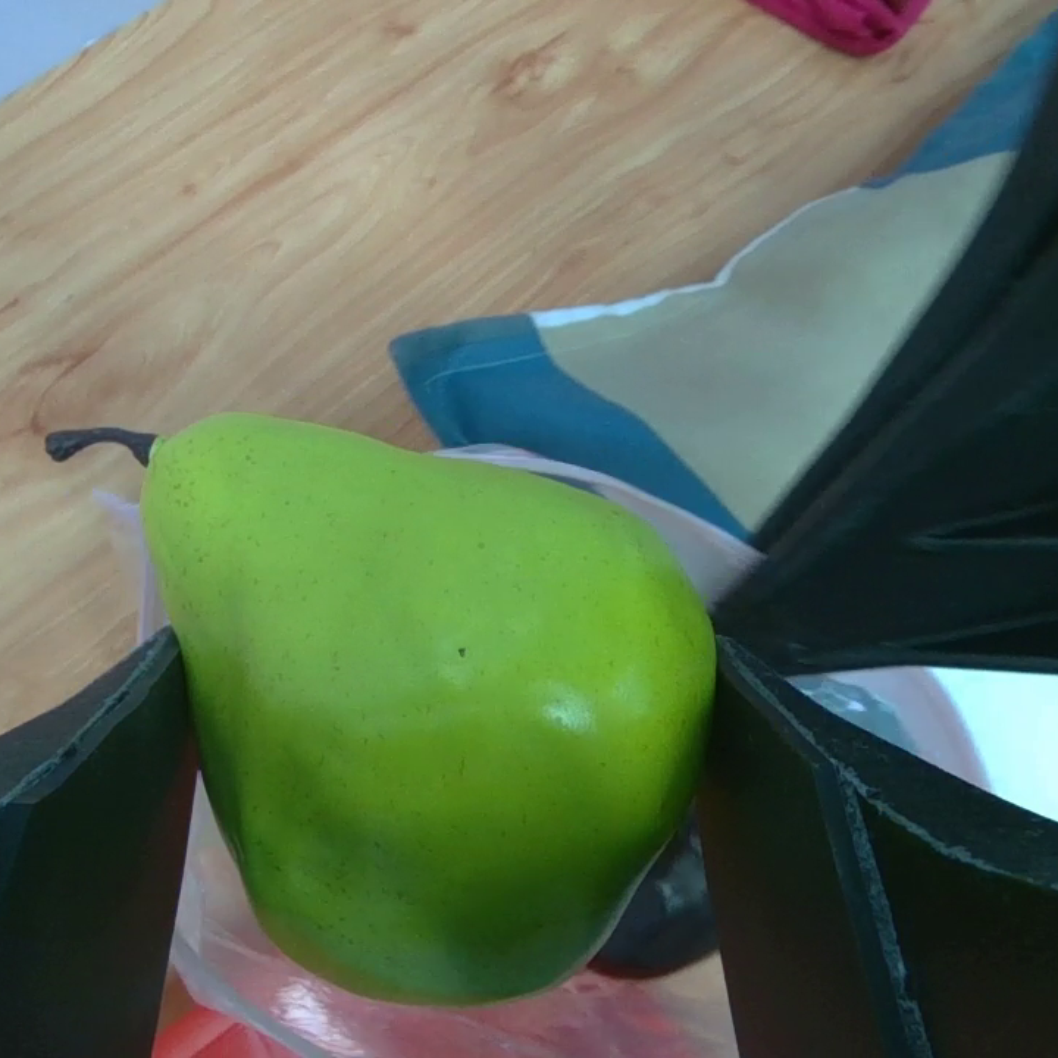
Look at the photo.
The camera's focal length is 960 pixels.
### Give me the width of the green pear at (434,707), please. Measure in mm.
about 67 millimetres

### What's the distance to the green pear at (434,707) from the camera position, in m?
about 0.108 metres

